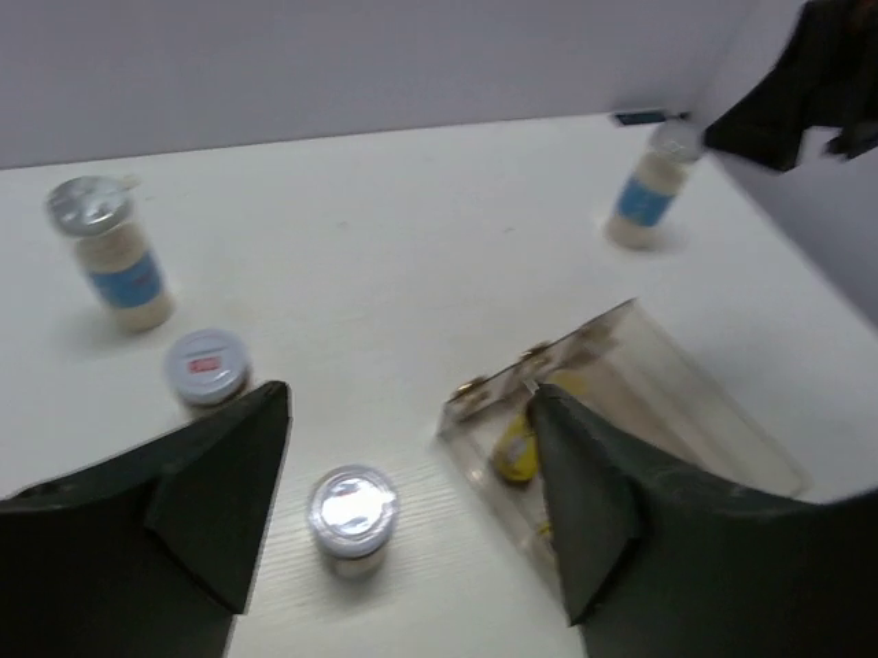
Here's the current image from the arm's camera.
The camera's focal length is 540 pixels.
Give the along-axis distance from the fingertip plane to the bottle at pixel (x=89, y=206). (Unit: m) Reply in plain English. For the fingertips to be even with the bottle at pixel (x=89, y=206), the arm must advance 0.262 metres.
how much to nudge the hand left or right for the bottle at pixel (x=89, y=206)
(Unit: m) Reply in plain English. In the left-right direction, the bottle at pixel (x=89, y=206) is displaced from the claw by 0.264 metres left.
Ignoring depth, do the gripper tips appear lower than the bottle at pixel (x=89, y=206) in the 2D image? Yes.
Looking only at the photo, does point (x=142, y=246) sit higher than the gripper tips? Yes.
